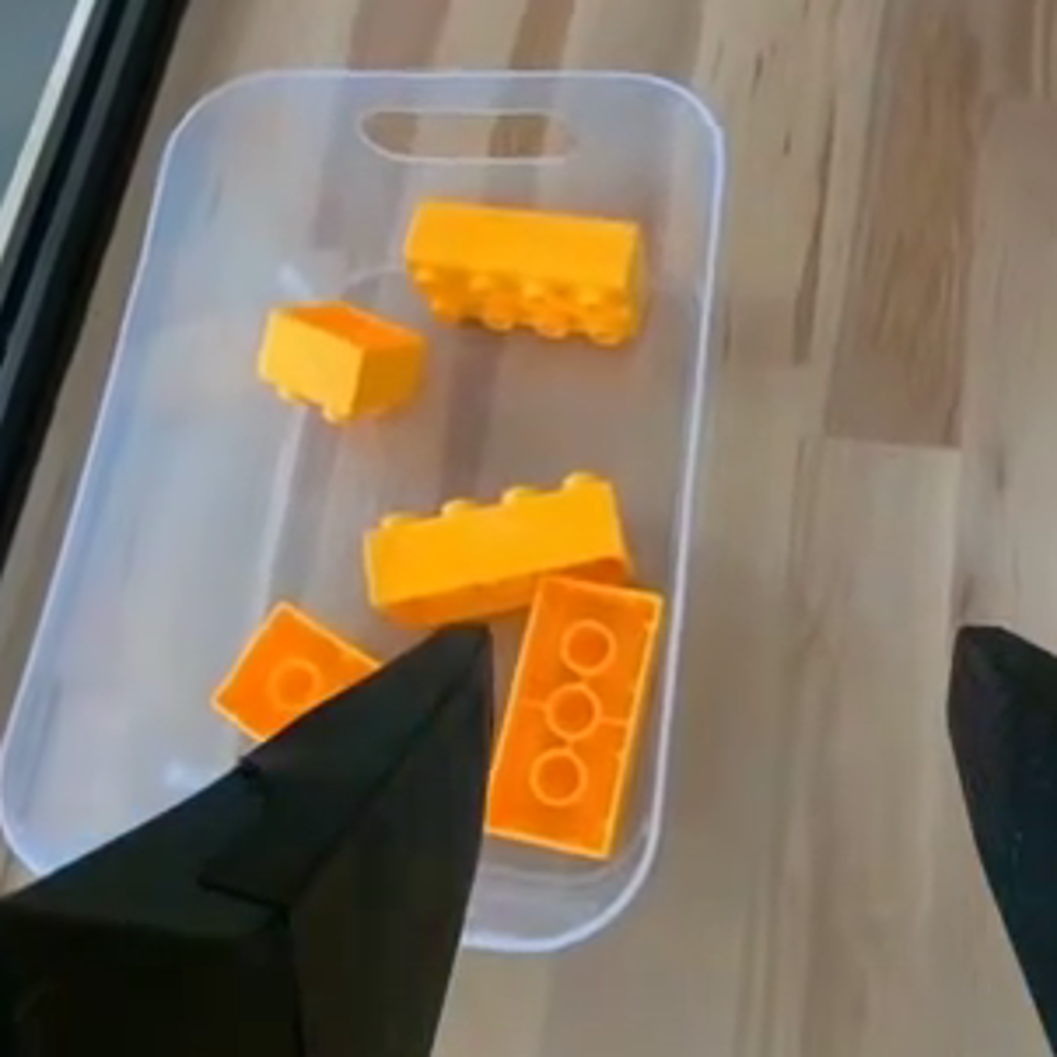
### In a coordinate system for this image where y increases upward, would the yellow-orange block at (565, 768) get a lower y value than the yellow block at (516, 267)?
yes

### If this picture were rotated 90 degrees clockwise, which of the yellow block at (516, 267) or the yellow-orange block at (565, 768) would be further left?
the yellow-orange block

